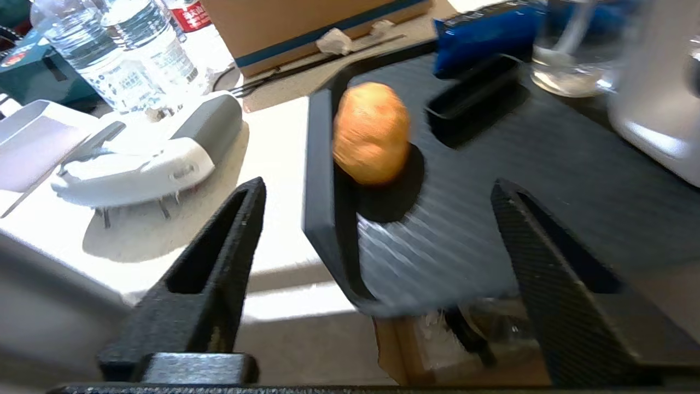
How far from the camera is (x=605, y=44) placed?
26.6cm

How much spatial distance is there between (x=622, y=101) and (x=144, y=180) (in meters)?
0.40

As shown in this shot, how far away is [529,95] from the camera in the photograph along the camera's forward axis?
0.32m

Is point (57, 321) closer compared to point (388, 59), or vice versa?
point (57, 321)

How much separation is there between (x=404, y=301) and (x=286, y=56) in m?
0.39

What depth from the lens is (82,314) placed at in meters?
0.28

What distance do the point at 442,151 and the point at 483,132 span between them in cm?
4.0

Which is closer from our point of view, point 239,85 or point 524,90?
point 524,90

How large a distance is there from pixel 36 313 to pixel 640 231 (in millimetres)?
409

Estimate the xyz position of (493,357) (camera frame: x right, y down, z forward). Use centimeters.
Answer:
(35.4, 39.5, 87.1)

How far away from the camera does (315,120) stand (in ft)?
1.14

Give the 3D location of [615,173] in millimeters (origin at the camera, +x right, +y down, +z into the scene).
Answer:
(187, -17, 248)

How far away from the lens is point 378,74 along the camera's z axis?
407mm

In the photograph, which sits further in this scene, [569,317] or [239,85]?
[239,85]

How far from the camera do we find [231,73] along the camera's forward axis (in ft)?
1.74

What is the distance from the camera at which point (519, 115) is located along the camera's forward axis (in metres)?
0.31

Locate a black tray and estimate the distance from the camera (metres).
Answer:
(470, 219), 0.257 metres

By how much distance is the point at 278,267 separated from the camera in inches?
11.56
